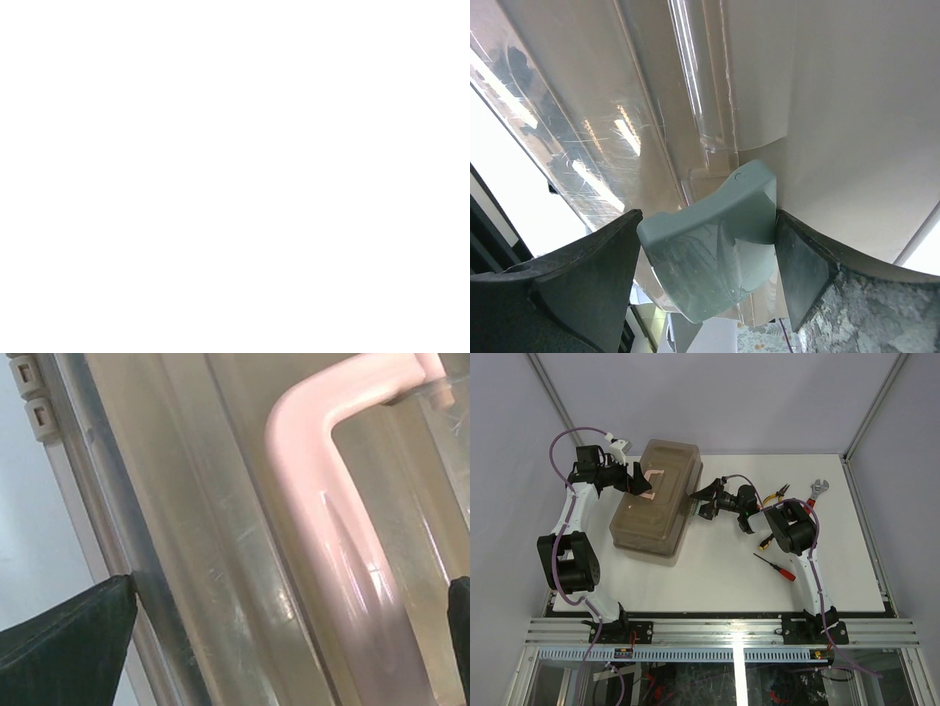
Straight-line range from the fingertips to the pink handle located at (356, 583): 3 cm.
